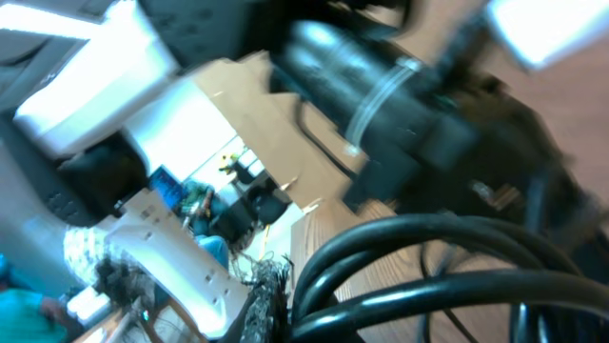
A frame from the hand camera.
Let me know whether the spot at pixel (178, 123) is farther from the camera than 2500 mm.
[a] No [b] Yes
[b]
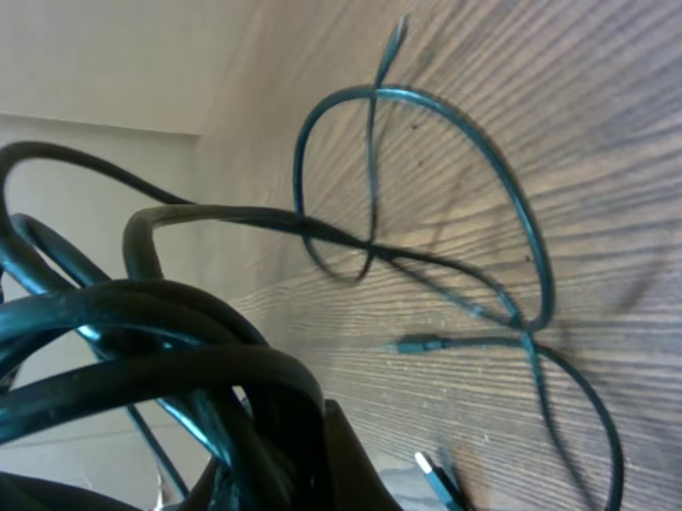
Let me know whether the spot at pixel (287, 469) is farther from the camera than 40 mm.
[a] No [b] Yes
[b]
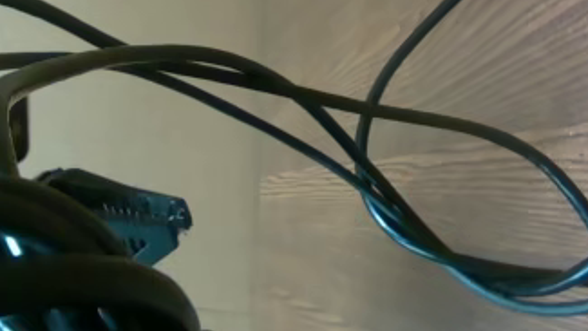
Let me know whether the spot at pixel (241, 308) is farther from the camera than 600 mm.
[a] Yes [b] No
[a]
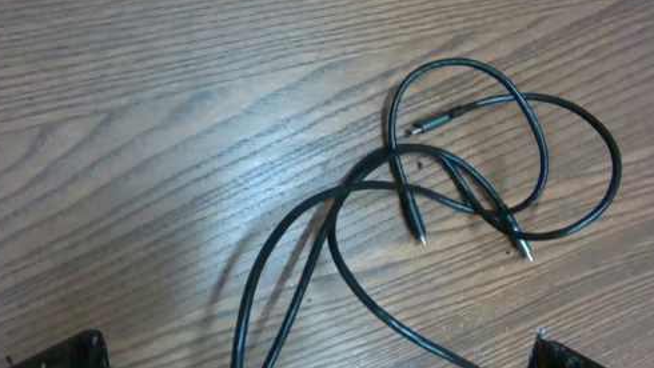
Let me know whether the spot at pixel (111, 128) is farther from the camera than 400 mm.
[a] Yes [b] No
[b]
